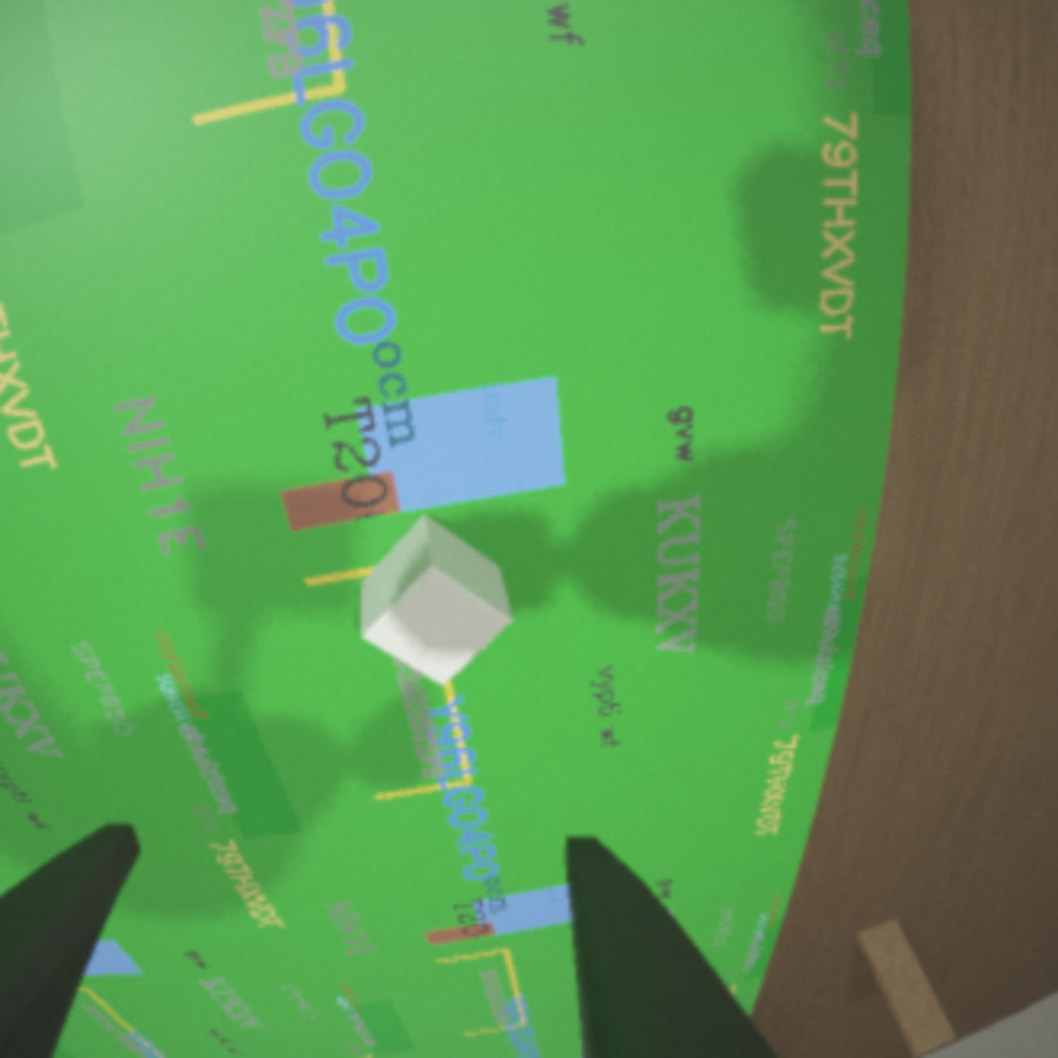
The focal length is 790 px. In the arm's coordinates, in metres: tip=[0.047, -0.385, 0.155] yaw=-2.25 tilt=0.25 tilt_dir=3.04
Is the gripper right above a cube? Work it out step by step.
Cube: at (433, 602)
Where the gripper would land: (349, 466)
Error right in the picture ≈ 0.022 m
Error up in the picture ≈ -0.031 m
Picture right, in the arm's axes = (cos(yaw), sin(yaw)) = (cos(-2.25), sin(-2.25)) = (-0.628, -0.778)
Picture up, in the arm's axes = (-sin(yaw), cos(yaw)) = (0.778, -0.628)
Move = error right × picture right + error up × picture up = 0.022 × (-0.628, -0.778) + (-0.031) × (0.778, -0.628) = (-0.038, 0.002) m
New position = tip + move = (0.047, -0.385) + (-0.038, 0.002) = (0.009, -0.383) m
Distance to move = √((-0.038)² + 0.002²) = 0.038 m
Lined up (within 0.02 m)? 0.038 ≥ 0.02, so no
